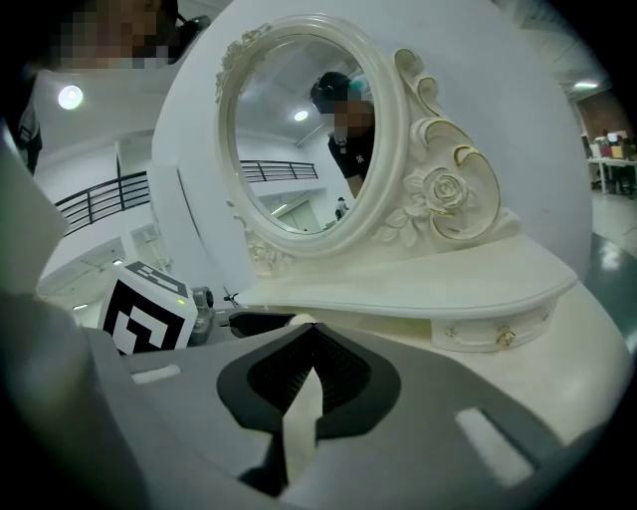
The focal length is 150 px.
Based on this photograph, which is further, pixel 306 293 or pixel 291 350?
pixel 306 293

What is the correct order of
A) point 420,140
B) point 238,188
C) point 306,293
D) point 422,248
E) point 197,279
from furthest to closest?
point 197,279 > point 238,188 > point 306,293 > point 422,248 > point 420,140

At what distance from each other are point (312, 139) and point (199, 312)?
4613mm

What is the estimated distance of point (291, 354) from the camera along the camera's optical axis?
7.8 centimetres

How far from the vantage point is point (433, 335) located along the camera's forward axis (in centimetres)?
15.2

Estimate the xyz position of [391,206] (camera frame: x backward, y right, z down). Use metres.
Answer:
(-0.225, 0.121, -0.070)

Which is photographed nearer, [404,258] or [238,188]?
[404,258]

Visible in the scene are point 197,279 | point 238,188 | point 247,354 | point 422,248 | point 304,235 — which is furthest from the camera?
point 197,279

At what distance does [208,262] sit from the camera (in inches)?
38.12

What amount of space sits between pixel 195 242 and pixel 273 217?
887mm

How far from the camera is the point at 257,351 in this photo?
67mm

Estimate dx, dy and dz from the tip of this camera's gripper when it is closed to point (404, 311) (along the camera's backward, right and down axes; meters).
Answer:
(-0.040, 0.104, 0.015)

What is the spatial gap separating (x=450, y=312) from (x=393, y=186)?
18.2 cm

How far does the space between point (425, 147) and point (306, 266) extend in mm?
351

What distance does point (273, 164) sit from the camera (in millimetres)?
3833

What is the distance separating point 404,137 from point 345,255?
23.2 cm

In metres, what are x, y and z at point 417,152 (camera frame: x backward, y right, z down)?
(-0.171, 0.144, -0.140)

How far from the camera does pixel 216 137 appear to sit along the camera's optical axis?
37.9cm

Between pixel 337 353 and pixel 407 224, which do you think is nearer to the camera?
pixel 337 353

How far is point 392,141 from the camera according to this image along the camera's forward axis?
17.6cm

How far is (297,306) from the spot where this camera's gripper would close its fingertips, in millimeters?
186

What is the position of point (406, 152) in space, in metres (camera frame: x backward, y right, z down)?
(-0.176, 0.129, -0.140)

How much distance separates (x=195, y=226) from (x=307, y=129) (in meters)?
3.969

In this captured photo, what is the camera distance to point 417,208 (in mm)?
204

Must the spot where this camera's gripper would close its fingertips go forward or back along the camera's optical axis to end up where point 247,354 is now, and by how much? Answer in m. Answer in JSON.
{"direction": "back", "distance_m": 0.043}

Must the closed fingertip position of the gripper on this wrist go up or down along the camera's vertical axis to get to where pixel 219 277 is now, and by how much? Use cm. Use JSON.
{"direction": "down", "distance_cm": 15.3}

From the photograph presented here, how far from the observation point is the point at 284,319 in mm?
192
